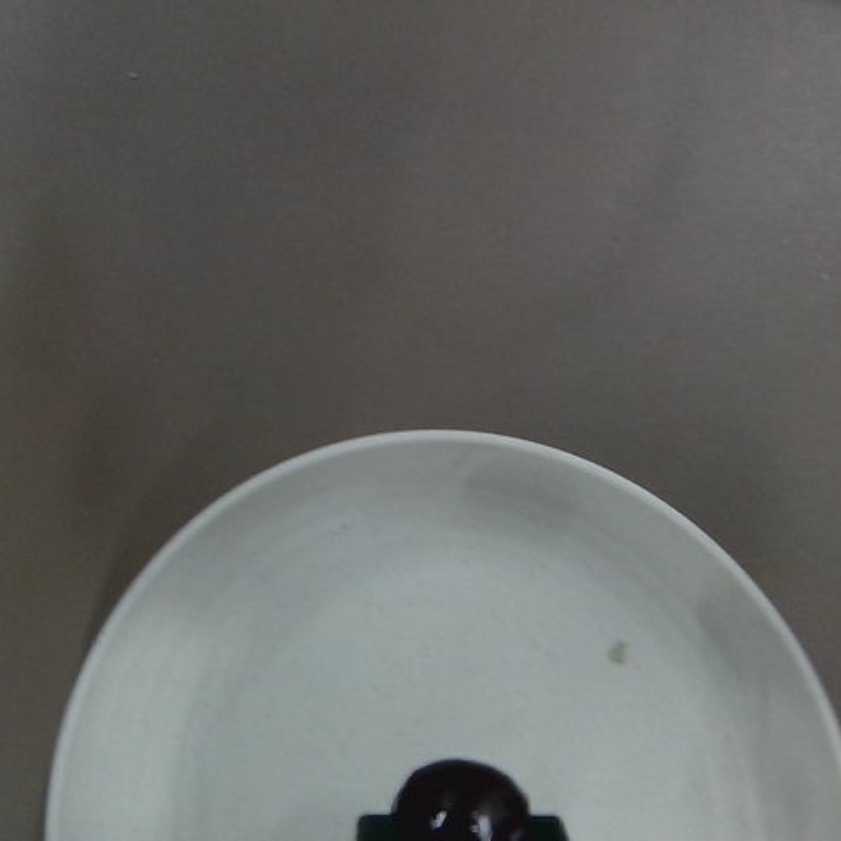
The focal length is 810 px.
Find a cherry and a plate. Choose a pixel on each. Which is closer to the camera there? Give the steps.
Cherry: at (461, 798), depth ~ 15.2 cm
Plate: at (353, 668), depth ~ 23.2 cm
Comparison: 15.2 < 23.2
Answer: cherry
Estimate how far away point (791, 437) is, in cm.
23.2
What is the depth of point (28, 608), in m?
0.247
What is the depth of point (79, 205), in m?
0.265
